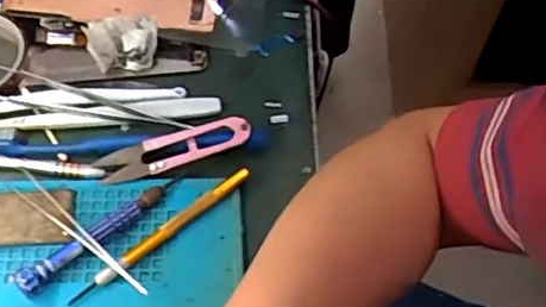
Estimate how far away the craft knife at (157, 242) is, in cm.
43.2
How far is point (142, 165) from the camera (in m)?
0.452
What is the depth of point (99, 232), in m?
0.423
